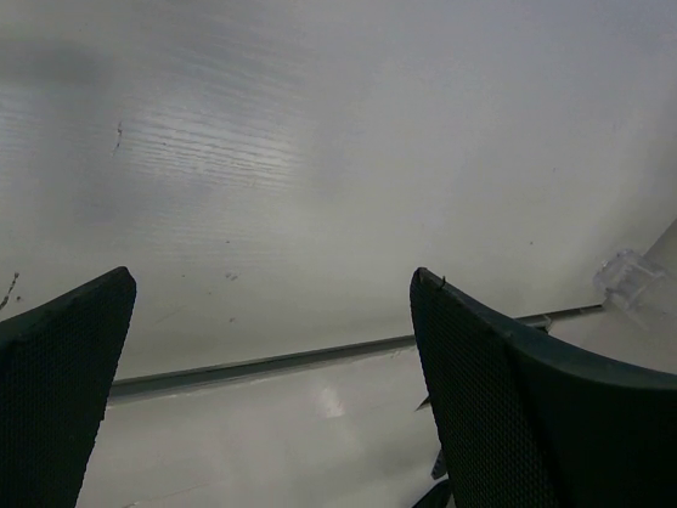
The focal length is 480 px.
### How much more must the gripper move forward for its fingers to be level with the metal strip at [170, 381]?
(A) 39 millimetres (B) 78 millimetres
A

### Sideways move to line up with the metal strip at [170, 381], please.
(A) left by 74 millimetres (B) right by 74 millimetres
A

